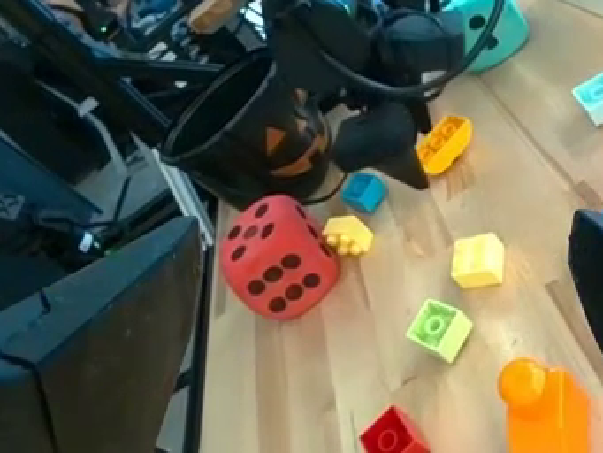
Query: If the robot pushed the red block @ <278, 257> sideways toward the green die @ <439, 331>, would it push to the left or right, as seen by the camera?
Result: right
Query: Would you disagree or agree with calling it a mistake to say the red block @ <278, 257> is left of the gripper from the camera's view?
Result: disagree
